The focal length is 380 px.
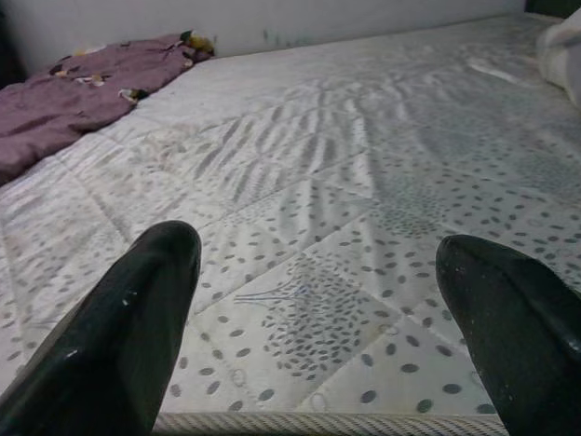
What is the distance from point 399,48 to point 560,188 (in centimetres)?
84.1

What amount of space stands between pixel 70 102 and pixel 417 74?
83.5cm

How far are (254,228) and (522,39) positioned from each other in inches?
36.93

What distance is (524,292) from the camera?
6.7cm

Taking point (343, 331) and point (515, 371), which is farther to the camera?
point (343, 331)

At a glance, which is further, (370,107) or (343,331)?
(370,107)

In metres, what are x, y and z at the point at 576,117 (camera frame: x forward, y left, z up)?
(0.488, -0.374, 0.131)

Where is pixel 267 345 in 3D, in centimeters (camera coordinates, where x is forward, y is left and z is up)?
(24.1, 1.5, -8.1)

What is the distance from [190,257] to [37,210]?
0.49 m

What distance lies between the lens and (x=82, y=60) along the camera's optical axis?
4.502 ft

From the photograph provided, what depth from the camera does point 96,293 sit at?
0.218 feet

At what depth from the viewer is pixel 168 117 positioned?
78.0 centimetres

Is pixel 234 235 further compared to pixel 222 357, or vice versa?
pixel 234 235

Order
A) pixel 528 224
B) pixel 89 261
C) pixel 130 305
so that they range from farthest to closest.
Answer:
pixel 89 261, pixel 528 224, pixel 130 305

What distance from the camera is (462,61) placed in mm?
841

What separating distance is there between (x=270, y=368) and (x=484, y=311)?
0.17m

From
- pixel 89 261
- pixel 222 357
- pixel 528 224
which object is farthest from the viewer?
pixel 89 261

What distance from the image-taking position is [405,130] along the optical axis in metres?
0.53

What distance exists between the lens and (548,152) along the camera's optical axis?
1.364 feet

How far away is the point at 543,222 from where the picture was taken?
0.31 m

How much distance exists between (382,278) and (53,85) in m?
1.30

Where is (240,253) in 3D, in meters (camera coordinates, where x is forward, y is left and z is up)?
(0.328, 0.043, -0.031)

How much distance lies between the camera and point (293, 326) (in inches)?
9.84
